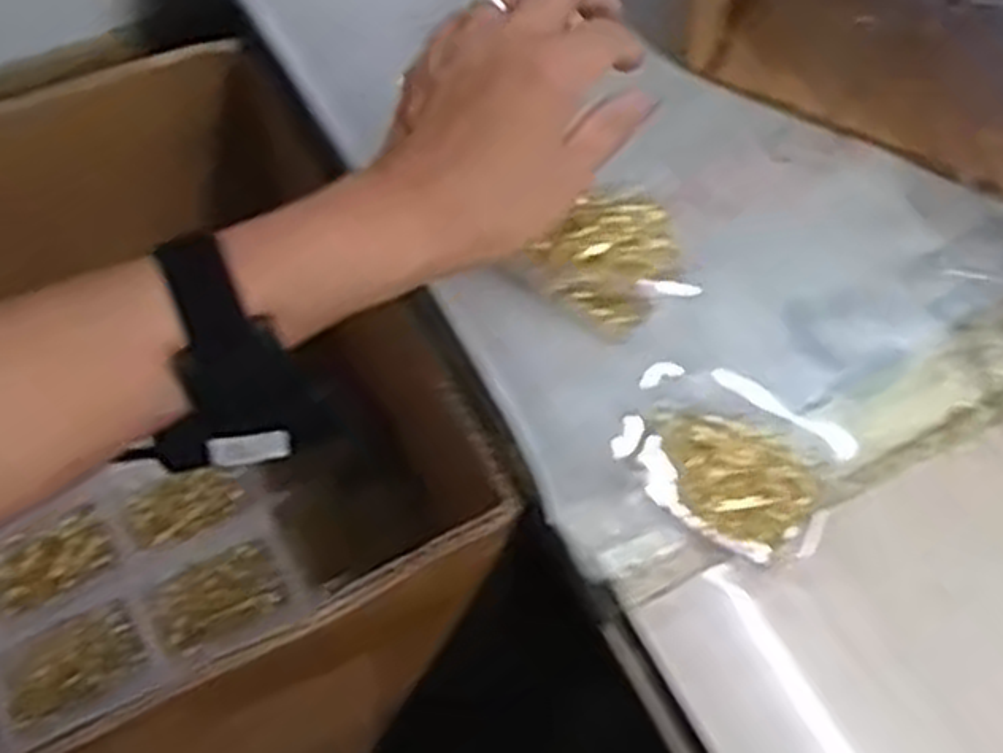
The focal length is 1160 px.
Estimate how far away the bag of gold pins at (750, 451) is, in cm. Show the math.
Opposite edges: (624, 416), (827, 517)
True span ≈ 9.3 cm
Apparent span = √((827 − 624)² + (517 − 416)²) = 227 px
Depth = focal length × true span ÷ apparent span = 1160 × 9.3 ÷ 227 = 47.5 cm
